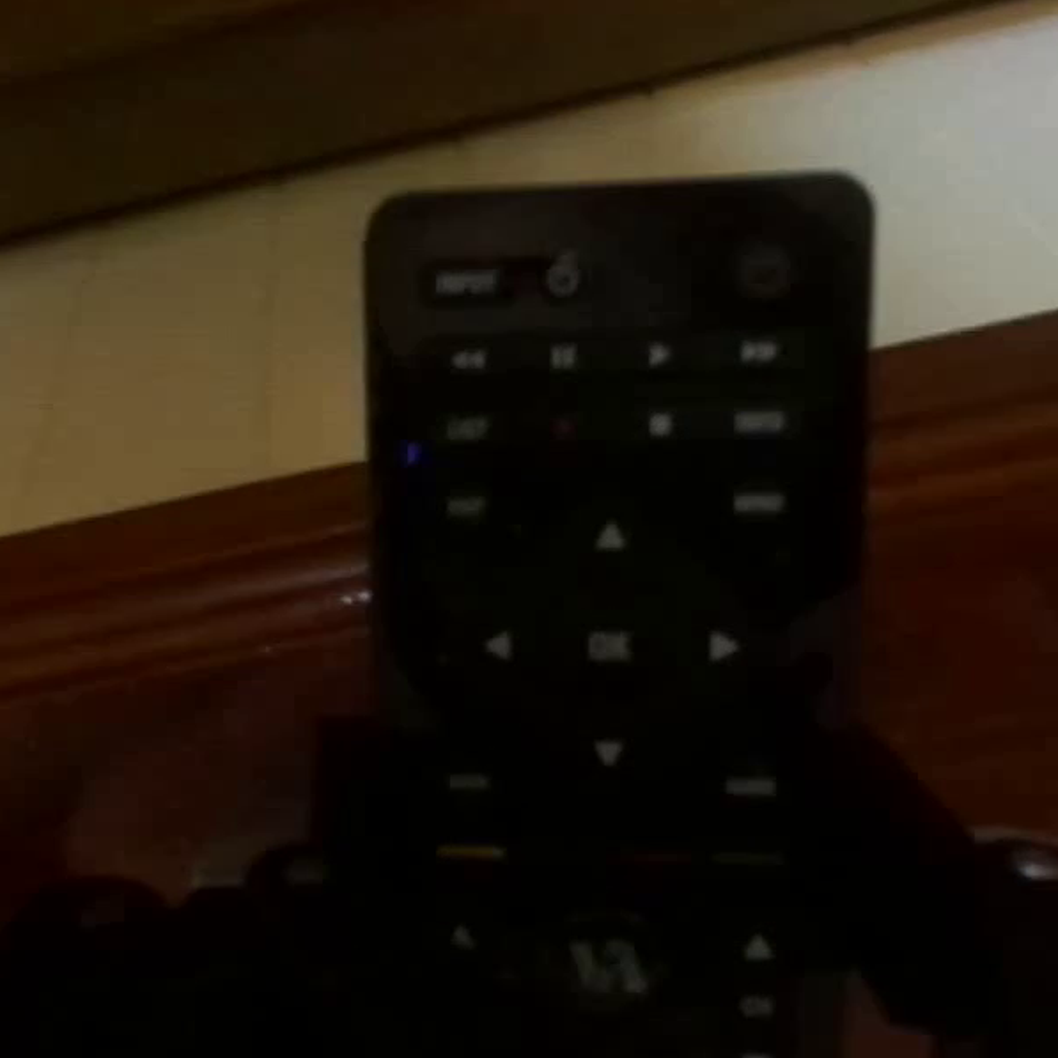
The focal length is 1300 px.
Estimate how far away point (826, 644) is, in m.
0.155
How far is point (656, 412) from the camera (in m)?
0.153
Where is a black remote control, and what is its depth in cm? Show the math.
Position in the image: (638, 727)
Edges: (376, 624), (853, 624)
Size in the image = 853 - 376 = 477 px
Actual size ≈ 5.7 cm
Distance = focal length · actual size / size in the image = 1300 · 5.7 / 477 = 15.5 cm
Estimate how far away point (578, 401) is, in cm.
15.4
